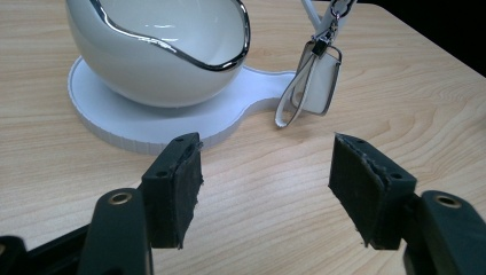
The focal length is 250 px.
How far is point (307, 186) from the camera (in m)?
0.22
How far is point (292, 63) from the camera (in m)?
0.34
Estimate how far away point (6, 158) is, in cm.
17.6
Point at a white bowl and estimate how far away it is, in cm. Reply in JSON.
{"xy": [163, 48], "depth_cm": 15.2}
